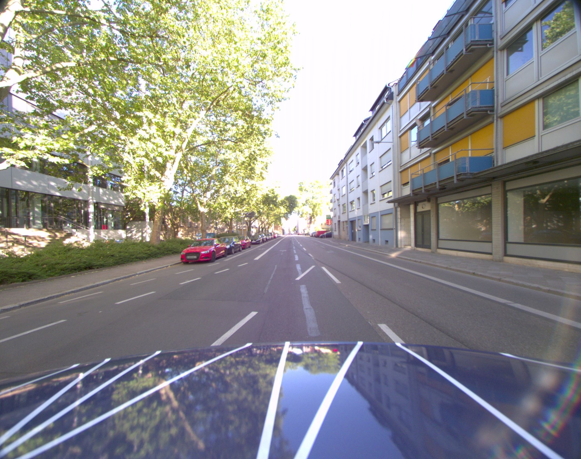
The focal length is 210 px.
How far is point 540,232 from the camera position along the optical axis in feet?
42.4

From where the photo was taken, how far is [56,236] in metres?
14.9

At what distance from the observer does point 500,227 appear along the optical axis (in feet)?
29.6

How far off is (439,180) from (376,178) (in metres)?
11.6

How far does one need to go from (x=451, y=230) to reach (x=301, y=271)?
9.93 meters

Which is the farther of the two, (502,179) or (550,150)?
(502,179)

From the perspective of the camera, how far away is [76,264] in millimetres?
8731

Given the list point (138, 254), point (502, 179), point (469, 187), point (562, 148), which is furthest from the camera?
point (138, 254)

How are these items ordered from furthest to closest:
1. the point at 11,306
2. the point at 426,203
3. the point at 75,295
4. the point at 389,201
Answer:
1. the point at 389,201
2. the point at 426,203
3. the point at 75,295
4. the point at 11,306

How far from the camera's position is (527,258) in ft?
26.5

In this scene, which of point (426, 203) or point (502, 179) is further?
point (426, 203)

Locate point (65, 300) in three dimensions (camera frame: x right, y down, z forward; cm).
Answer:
(-658, 208, 618)

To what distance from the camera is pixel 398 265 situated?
1065 centimetres

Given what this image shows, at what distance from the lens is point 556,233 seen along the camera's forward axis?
42.5 ft

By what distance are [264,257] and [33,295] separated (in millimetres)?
10480

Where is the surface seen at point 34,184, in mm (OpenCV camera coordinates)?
(-21570, -3779, 17974)

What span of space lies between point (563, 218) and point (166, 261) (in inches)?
951

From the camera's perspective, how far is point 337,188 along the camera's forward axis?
132 feet

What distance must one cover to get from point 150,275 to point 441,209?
52.7ft

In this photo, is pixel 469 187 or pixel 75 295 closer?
pixel 75 295

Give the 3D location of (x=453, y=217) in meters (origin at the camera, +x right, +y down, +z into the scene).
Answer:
(9.69, -0.68, 12.92)

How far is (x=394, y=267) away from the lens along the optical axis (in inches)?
393

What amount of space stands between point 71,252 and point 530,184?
63.2 feet
